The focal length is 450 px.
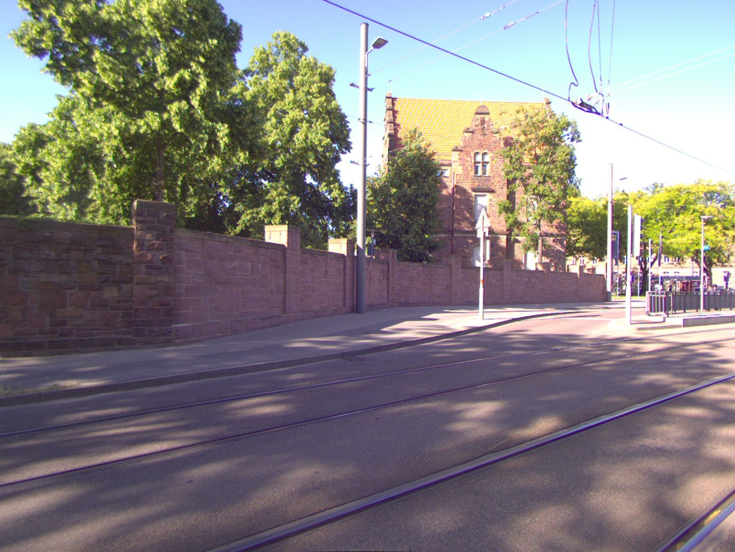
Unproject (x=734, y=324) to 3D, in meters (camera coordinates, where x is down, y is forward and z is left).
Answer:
(1.70, 16.43, -13.27)

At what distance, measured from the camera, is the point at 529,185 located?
3950 cm

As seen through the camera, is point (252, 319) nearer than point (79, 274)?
No

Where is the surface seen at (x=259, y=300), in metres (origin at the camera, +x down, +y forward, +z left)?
(0.61, 11.91, 2.85)

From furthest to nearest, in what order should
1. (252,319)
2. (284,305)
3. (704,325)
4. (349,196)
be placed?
(349,196) → (704,325) → (284,305) → (252,319)

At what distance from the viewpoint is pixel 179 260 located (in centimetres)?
925

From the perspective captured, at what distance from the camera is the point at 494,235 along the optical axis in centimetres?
4364

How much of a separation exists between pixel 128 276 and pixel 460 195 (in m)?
38.1

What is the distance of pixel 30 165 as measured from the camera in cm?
1678

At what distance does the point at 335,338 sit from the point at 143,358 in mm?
4004

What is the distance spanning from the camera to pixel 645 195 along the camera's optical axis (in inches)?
2106

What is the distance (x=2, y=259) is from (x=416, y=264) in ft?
57.3

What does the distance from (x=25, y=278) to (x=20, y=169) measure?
1180cm

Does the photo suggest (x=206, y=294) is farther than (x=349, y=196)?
No

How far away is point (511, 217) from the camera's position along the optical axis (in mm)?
39329

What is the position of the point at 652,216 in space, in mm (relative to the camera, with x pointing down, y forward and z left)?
(-7154, 57488, -36001)

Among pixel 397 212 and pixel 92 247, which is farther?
pixel 397 212

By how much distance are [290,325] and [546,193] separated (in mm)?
31096

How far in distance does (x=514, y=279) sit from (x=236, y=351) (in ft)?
76.4

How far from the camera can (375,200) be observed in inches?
1026

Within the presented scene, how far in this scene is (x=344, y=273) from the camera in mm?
16661

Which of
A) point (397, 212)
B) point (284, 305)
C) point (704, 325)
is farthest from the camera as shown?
point (397, 212)

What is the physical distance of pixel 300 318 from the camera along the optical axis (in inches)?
532
